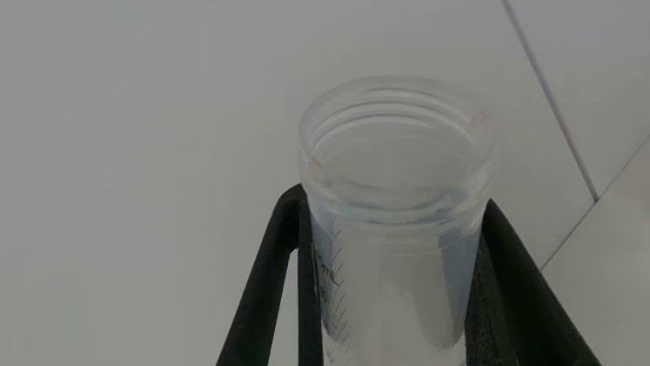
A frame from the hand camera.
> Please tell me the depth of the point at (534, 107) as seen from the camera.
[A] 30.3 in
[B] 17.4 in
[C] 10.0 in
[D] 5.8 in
B
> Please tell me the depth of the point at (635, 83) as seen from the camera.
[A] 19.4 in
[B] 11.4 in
A
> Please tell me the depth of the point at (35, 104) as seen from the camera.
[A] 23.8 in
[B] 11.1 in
B
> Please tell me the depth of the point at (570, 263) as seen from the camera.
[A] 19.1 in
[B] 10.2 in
A
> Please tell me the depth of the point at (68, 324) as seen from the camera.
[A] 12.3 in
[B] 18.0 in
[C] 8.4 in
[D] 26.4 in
A
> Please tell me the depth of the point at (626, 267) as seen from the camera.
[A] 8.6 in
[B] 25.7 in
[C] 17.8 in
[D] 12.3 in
C
